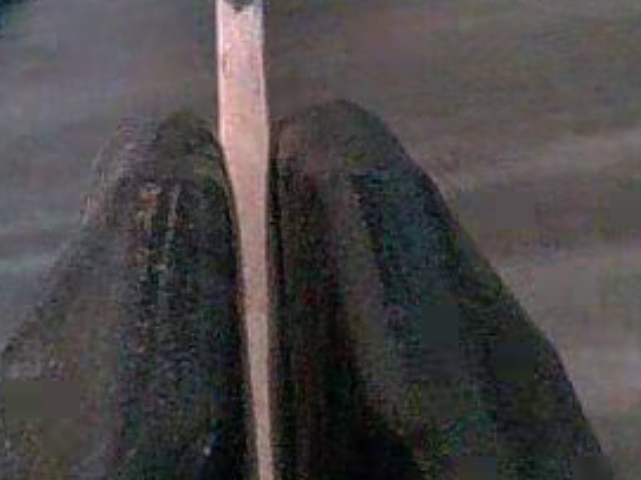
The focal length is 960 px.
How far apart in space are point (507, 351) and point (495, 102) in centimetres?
4.8

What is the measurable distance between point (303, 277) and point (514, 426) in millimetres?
21

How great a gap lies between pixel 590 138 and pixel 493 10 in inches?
0.92

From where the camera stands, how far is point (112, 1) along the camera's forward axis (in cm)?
12.9

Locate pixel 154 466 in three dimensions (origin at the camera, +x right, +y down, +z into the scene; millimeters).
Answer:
(-10, 13, 59)

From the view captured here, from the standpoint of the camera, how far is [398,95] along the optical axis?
11.4 cm

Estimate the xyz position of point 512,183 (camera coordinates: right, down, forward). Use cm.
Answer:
(2.0, -0.6, 10.5)

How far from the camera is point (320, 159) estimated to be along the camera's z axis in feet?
0.299

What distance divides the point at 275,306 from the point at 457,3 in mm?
55

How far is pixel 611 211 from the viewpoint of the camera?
10.3 centimetres

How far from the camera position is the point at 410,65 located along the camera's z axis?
0.386 ft

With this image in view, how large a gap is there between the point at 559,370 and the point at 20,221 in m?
0.063

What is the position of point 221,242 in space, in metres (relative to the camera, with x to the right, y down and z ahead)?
(-0.008, 0.000, 0.076)

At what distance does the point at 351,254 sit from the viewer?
7.5 centimetres

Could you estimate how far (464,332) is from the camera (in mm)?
71

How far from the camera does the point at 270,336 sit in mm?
87

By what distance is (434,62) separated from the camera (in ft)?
0.387
